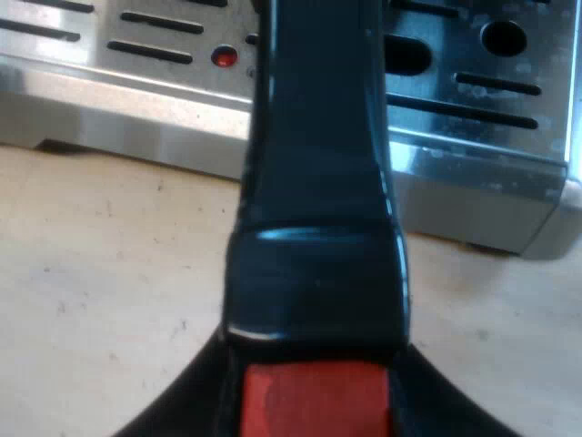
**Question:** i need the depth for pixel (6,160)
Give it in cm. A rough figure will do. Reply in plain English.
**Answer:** Pixel (6,160) lies at roughly 28 centimeters from the camera.

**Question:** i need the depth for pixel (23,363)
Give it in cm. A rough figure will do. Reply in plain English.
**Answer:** Pixel (23,363) lies at roughly 24 centimeters from the camera.

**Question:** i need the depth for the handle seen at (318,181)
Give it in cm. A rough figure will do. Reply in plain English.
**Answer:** The handle seen at (318,181) lies at roughly 9 centimeters from the camera.

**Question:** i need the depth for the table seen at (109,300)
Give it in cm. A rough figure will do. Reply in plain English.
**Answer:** The table seen at (109,300) lies at roughly 25 centimeters from the camera.

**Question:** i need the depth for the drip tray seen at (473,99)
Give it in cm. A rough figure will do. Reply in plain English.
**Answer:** The drip tray seen at (473,99) lies at roughly 22 centimeters from the camera.

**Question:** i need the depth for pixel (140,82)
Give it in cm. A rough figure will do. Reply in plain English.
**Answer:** Pixel (140,82) lies at roughly 23 centimeters from the camera.

